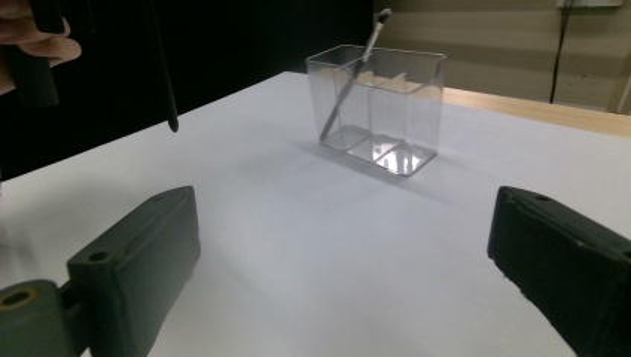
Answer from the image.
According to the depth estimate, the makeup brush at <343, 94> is 314 millimetres from the camera.
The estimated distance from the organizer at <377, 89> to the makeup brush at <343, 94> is 44 millimetres.
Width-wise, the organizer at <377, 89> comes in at 130 millimetres.
